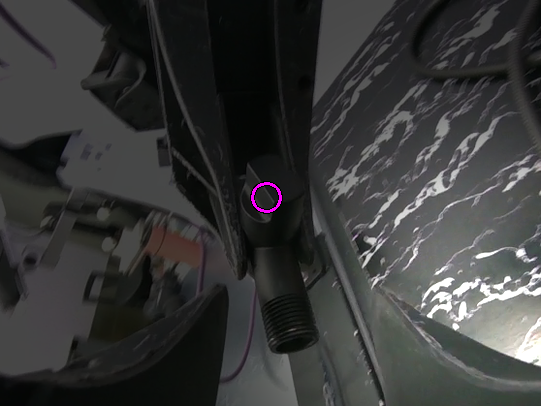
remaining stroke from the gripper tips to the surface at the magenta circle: 1.9 centimeters
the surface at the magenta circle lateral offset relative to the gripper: left by 1.0 centimeters
